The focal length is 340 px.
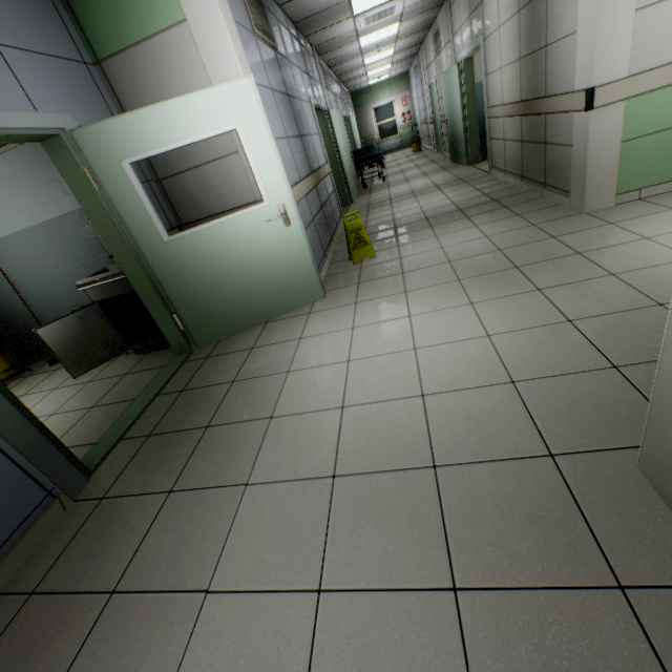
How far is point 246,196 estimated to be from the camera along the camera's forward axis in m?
3.46

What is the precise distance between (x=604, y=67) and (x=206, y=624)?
4861 millimetres

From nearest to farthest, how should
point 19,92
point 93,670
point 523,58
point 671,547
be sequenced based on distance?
1. point 671,547
2. point 93,670
3. point 19,92
4. point 523,58

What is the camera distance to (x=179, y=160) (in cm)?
334

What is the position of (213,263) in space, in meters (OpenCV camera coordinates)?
(-1.17, -0.70, 3.21)

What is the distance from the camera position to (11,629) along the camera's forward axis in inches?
59.9

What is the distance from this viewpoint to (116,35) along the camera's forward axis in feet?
9.43

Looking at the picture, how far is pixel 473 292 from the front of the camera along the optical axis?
2.89 metres

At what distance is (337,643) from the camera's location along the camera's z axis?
114 centimetres

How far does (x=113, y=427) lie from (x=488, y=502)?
2726 millimetres

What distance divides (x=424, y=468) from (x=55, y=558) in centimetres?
201

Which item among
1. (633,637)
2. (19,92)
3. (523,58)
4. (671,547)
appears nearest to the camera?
(633,637)

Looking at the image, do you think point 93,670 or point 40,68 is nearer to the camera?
point 93,670

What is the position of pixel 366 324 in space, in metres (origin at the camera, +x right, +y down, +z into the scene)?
(0.27, -0.10, 2.95)

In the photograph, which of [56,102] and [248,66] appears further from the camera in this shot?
[248,66]

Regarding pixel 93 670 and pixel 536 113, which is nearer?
pixel 93 670

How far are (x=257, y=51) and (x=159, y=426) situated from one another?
3.86 m

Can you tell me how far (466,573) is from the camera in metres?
1.20

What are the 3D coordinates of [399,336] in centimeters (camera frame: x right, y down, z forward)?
(50, 0, 264)

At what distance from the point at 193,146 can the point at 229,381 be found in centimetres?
232

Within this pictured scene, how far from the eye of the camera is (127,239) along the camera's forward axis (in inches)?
117

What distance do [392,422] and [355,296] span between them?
1.87m

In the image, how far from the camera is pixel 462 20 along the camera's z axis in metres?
6.49
